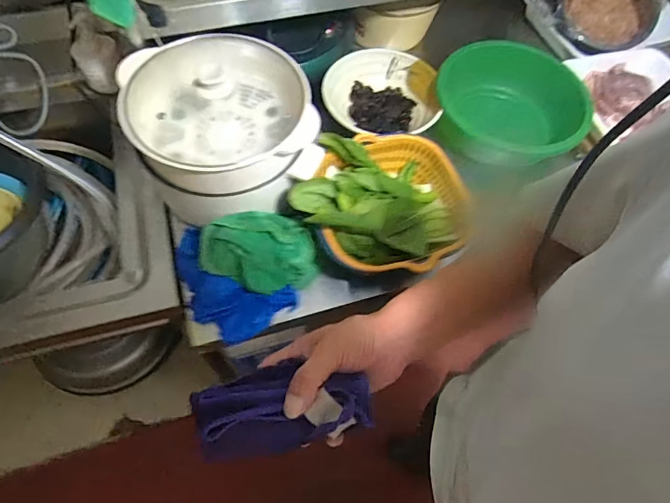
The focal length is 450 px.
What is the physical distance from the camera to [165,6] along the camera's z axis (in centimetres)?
65.9

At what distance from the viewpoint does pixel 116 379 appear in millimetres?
1207

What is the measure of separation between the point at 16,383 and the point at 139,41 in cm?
114.8

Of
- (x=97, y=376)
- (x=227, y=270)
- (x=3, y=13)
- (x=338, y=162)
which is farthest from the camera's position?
(x=97, y=376)

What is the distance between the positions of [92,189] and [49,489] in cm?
84.8

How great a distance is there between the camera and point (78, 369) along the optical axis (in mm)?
1149

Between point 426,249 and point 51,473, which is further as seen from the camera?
point 51,473

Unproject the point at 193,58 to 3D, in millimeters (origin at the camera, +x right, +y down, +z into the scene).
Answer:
(-216, -294, 691)

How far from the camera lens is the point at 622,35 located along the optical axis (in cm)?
95.4

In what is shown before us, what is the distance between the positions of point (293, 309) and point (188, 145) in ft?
0.987

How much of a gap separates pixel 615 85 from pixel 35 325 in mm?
1074

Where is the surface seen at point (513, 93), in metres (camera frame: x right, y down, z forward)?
(0.362, -0.320, 0.922)

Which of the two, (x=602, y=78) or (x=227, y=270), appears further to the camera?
(x=602, y=78)

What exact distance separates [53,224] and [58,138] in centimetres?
17.9

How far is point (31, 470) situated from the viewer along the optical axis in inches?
46.85

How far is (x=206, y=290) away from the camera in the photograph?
0.680 meters

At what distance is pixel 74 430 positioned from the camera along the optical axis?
4.656 ft

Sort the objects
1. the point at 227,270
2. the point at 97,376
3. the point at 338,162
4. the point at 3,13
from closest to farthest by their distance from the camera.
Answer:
the point at 227,270 < the point at 338,162 < the point at 3,13 < the point at 97,376

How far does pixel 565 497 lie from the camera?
31.1 centimetres

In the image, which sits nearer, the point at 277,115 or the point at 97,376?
the point at 277,115

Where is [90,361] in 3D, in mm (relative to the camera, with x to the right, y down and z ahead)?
(-623, 281, 1155)

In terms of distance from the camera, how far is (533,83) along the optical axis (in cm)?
91.3

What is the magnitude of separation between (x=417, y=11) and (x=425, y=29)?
0.066m
